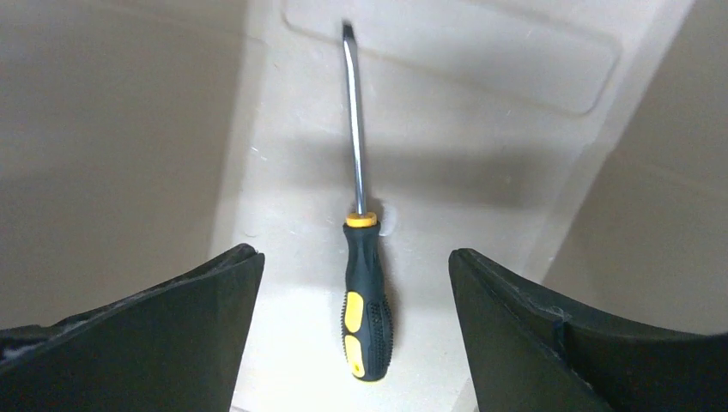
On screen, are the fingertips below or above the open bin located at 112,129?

below

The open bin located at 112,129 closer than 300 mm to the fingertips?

yes

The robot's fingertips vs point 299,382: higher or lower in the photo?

higher

